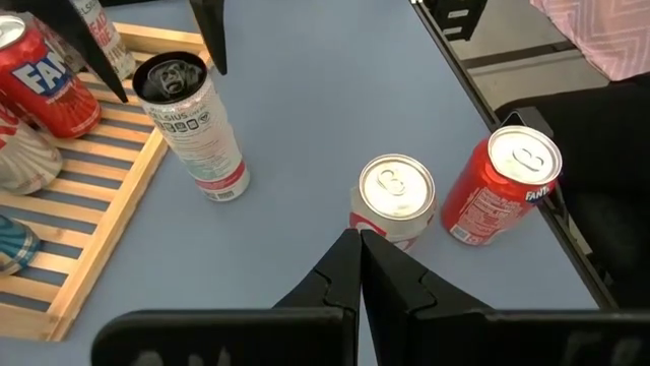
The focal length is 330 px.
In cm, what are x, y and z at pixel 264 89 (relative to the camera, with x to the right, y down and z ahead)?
(-8.5, -12.8, 43.9)

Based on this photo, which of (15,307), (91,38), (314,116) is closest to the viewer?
(91,38)

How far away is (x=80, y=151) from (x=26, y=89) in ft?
0.275

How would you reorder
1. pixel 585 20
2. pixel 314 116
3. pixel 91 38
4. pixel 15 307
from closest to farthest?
1. pixel 91 38
2. pixel 15 307
3. pixel 314 116
4. pixel 585 20

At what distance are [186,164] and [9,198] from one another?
219mm

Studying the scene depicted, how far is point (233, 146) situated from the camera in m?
0.304

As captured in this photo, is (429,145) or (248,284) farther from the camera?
(429,145)

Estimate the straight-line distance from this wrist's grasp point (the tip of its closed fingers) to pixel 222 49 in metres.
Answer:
0.184

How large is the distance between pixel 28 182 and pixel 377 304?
0.406 m

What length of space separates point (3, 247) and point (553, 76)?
220.7cm

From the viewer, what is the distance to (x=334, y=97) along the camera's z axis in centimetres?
43.6

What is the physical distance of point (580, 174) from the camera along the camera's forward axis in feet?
2.003

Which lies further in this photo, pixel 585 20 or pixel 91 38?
pixel 585 20

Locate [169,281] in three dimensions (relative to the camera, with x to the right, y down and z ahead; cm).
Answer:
(-15.5, 9.2, 31.8)

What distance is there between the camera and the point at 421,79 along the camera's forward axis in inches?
17.89

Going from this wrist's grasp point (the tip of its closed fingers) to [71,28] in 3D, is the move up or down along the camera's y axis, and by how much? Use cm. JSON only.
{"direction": "up", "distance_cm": 11.1}

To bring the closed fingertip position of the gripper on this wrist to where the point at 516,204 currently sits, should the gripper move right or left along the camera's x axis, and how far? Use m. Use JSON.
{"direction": "right", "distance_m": 0.137}

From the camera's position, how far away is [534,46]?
188.3cm

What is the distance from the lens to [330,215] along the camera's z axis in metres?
0.355

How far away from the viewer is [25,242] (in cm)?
30.5

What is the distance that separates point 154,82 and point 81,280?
0.649 ft

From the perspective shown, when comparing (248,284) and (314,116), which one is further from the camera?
(314,116)

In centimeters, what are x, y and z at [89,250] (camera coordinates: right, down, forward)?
(-22.6, 6.1, 30.9)

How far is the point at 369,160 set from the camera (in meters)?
0.390

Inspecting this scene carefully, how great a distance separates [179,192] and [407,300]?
352mm

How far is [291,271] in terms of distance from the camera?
1.066 ft

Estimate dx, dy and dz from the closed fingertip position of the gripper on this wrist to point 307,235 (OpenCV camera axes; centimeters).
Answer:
(-3.2, 3.2, 23.4)
